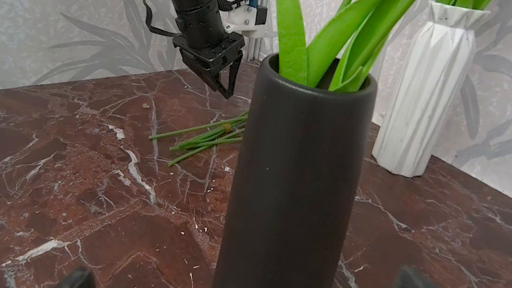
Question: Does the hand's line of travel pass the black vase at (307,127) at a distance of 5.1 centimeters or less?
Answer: Yes.

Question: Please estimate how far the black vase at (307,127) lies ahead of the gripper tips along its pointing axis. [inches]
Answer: Approx. 3 inches.

